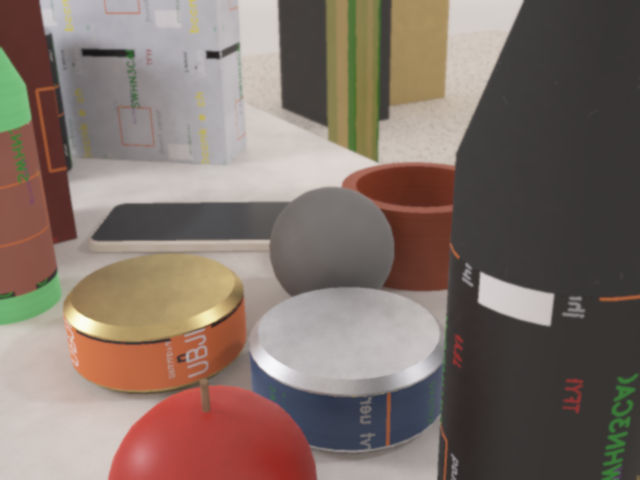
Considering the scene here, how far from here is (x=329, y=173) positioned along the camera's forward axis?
0.622 meters

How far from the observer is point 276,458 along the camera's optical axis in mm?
214

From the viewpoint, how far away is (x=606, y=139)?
0.514 feet

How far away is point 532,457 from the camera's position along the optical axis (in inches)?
7.36

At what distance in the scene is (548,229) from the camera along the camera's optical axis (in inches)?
6.44

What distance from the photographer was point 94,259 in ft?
1.539

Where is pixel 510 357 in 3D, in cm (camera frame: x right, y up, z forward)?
(4.6, -2.9, 18.0)

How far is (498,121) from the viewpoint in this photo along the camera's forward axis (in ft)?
0.558

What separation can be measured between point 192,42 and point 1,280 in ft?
0.980

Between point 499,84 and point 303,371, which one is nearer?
point 499,84

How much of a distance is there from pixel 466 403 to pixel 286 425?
0.195ft

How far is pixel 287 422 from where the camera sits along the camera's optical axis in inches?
9.01

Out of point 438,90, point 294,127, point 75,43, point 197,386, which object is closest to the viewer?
point 197,386

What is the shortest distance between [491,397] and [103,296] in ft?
0.704

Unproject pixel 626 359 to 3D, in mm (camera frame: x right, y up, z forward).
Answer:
(72, -28, 174)

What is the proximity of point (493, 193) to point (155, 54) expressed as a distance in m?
0.508
